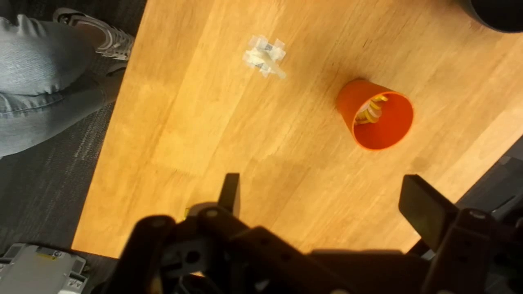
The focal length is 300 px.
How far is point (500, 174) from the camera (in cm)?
157.6
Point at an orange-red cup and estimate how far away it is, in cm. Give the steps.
Location: (396, 119)
Edges: (360, 145), (383, 87)
Span in pixels = √((383 - 360)² + (145 - 87)²) = 62 px
Actual span ≈ 7.5 cm
Depth = focal length × actual span / span in pixels = 300 × 7.5 / 62 = 36.3 cm
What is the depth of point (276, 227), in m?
0.537
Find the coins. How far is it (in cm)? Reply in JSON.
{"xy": [371, 113], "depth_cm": 39.9}
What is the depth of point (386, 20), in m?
0.379
